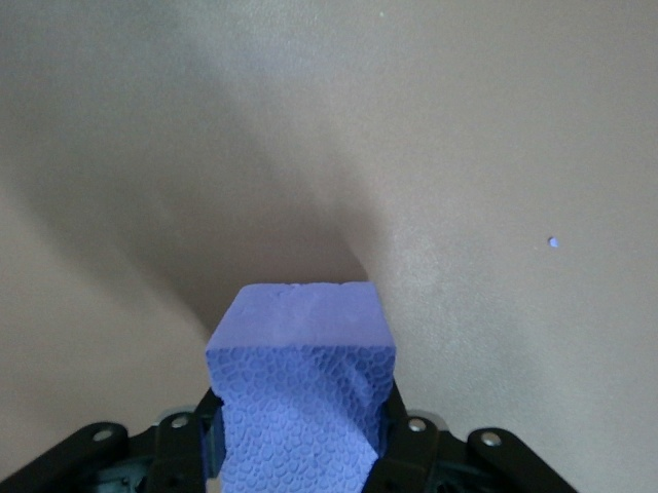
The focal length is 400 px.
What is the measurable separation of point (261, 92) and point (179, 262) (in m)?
0.08

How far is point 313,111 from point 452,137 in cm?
5.9

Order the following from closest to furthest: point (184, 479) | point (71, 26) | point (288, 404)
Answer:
point (184, 479)
point (288, 404)
point (71, 26)

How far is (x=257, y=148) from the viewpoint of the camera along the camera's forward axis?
16.4 cm

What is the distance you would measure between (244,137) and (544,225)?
0.14m

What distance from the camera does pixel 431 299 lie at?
0.18m

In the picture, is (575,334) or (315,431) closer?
(315,431)

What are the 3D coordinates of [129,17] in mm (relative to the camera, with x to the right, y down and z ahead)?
(-77, -88, 150)

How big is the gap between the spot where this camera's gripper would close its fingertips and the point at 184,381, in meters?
0.07

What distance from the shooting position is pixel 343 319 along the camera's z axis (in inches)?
5.51

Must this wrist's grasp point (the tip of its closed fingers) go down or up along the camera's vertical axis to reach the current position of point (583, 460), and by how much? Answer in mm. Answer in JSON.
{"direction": "down", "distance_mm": 51}

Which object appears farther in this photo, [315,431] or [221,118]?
[221,118]

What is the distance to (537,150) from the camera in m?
0.17

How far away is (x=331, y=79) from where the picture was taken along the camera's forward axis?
6.21 inches

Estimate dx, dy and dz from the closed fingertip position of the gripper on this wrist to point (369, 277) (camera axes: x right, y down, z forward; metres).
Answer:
(0.027, -0.050, 0.017)

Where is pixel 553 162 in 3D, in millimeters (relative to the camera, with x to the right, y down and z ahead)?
(95, -38, 169)

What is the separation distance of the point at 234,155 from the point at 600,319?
0.19 m

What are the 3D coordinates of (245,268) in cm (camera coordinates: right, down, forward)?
(-3.9, 0.8, 17.8)

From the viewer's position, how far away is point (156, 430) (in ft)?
0.36

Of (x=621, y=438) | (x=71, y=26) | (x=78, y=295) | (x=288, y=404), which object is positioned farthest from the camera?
(x=621, y=438)

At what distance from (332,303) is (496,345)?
0.300 ft

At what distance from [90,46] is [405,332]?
0.582ft

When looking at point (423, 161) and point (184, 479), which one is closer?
point (184, 479)

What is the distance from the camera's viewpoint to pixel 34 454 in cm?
20.2

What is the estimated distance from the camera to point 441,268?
18.1 centimetres

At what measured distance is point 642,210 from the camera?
0.18 m

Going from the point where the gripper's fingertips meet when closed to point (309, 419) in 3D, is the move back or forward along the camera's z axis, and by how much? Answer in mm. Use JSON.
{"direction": "back", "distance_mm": 38}
